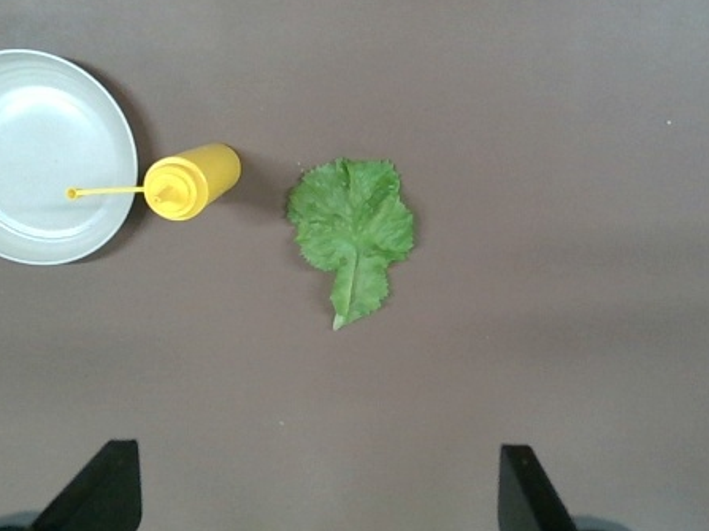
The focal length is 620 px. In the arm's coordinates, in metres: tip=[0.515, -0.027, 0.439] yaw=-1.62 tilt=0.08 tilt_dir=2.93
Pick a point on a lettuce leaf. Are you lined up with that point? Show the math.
Lettuce leaf: at (354, 225)
Going straight down, the gripper lands at: (354, 213)
Error right in the image: about 0.000 m
Error up in the image: about -0.011 m
Image right, in the arm's axes = (cos(yaw), sin(yaw)) = (cos(-1.62), sin(-1.62)) = (-0.049, -0.999)
Image up, in the arm's axes = (-sin(yaw), cos(yaw)) = (0.999, -0.049)
Move = error right * image right + error up * image up = 0.000 * (-0.049, -0.999) + (-0.011) * (0.999, -0.049) = (-0.011, 0.001) m
Goal = tip + move = (0.515, -0.027) + (-0.011, 0.001) = (0.504, -0.026) m
Length of the move = sqrt((-0.011)^2 + 0.001^2) = 0.011 m
Lined up (within 0.02 m)? 0.011 < 0.02, so yes
